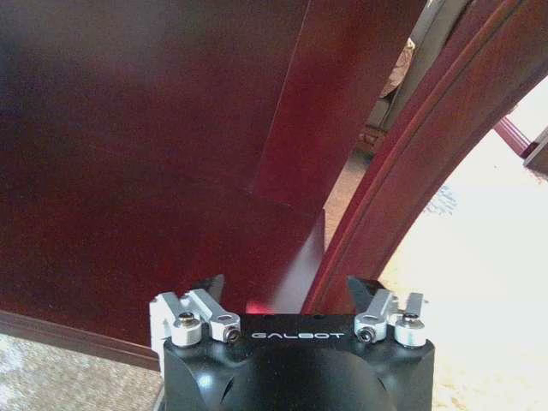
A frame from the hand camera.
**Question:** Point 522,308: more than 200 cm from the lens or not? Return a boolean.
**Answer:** false

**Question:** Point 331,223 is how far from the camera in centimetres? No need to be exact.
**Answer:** Its depth is about 92 cm.

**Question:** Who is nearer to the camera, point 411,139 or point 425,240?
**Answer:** Point 411,139.

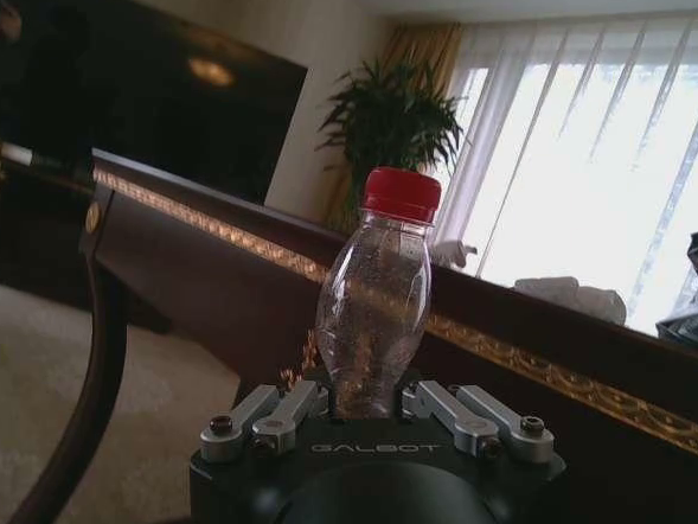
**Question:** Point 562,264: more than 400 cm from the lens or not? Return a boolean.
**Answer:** false

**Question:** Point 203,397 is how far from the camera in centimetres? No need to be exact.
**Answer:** Its depth is about 187 cm.

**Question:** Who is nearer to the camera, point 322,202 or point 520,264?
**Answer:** Point 520,264.

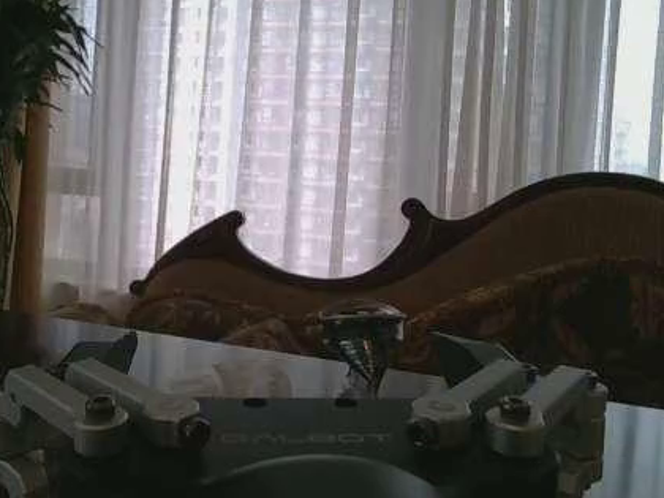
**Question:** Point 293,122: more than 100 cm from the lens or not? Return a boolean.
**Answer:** true

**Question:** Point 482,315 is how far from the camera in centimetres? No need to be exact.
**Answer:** Its depth is about 155 cm.

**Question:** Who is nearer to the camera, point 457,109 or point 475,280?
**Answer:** Point 475,280.

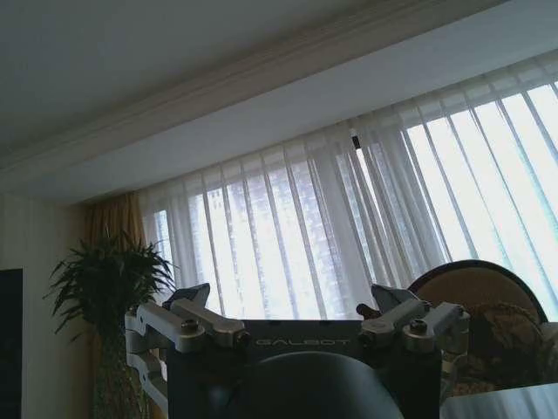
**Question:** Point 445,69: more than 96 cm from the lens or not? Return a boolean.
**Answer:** true

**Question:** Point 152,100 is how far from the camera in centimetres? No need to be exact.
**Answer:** Its depth is about 216 cm.

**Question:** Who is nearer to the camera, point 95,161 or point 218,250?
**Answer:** Point 95,161.

